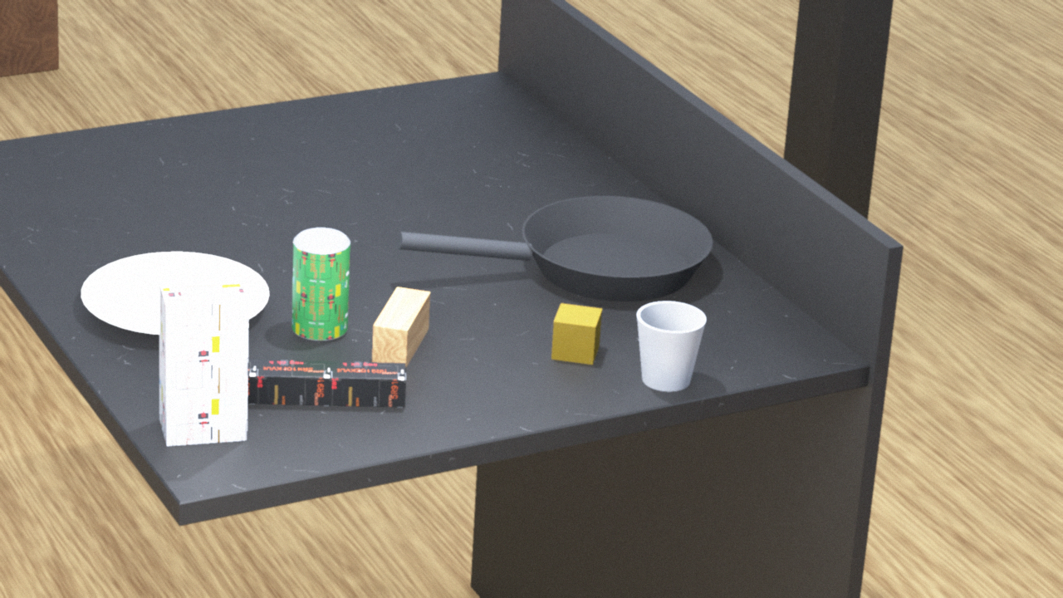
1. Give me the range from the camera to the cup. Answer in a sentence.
It's about 10.9 feet away.
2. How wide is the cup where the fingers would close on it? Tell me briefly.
Approximately 0.2 feet.
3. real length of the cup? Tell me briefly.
Somewhere around 0.4 feet.
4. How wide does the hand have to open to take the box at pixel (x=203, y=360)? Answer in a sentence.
I'd estimate 0.3 feet.
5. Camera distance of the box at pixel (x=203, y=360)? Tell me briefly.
Roughly 10.3 feet from the viewpoint.
